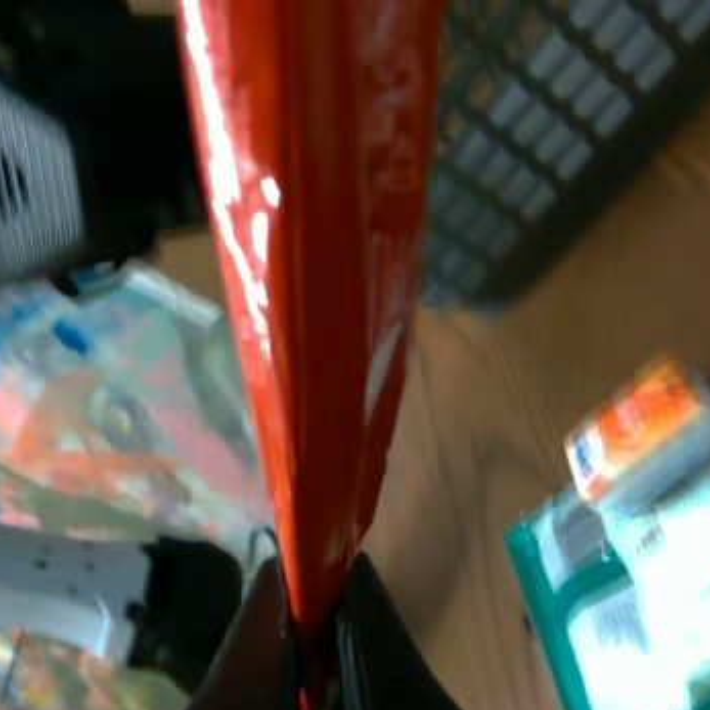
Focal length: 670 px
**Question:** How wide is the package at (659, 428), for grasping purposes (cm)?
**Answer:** I'd say 5.1 cm.

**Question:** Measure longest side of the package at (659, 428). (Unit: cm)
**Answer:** 7.7 cm or so.

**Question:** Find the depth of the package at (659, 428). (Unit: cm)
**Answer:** Maybe 31.0 cm.

